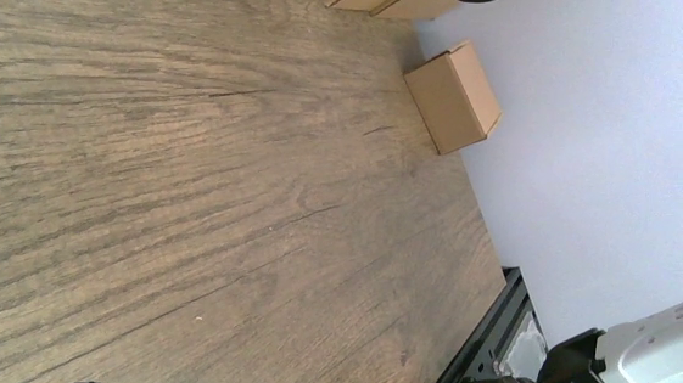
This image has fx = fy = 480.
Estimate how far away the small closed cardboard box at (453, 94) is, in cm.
56.2
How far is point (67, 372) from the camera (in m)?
0.218
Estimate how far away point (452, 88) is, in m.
0.557
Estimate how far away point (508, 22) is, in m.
0.634
